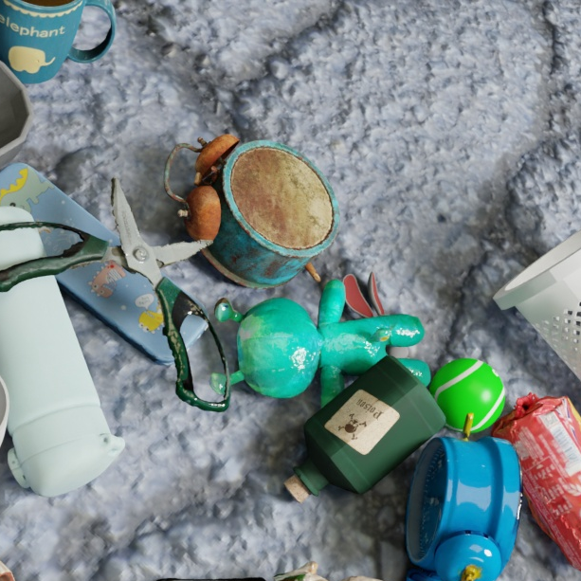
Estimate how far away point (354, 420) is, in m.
0.654
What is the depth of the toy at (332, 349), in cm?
71.6
